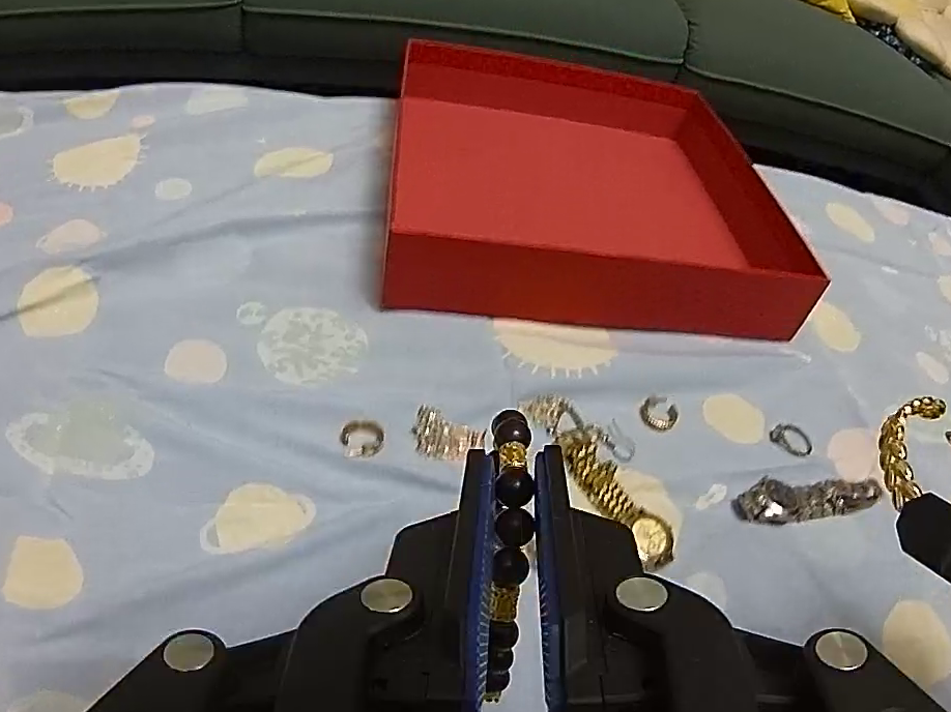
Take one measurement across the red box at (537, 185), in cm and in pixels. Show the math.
Physical size ≈ 25.0 cm
Opposite edges: (391, 173), (780, 207)
Size in pixels = √((780 − 391)² + (207 − 173)²) = 390 px
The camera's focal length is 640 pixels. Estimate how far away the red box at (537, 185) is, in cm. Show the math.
Depth = focal length × physical size ÷ size in pixels = 640 × 25.0 ÷ 390 = 41.0 cm
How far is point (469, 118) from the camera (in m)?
0.468
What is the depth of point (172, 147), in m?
0.367
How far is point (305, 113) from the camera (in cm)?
42.8
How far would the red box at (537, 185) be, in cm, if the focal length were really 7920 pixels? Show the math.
Depth = focal length × physical size ÷ size in pixels = 7920 × 25.0 ÷ 390 = 507.7 cm
